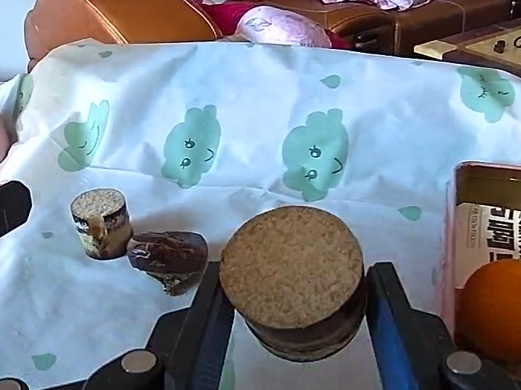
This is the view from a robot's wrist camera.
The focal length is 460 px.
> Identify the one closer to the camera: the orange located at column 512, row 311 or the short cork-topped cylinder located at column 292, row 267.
The closer one is the short cork-topped cylinder.
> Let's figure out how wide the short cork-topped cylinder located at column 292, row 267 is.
I'd say 3.2 centimeters.
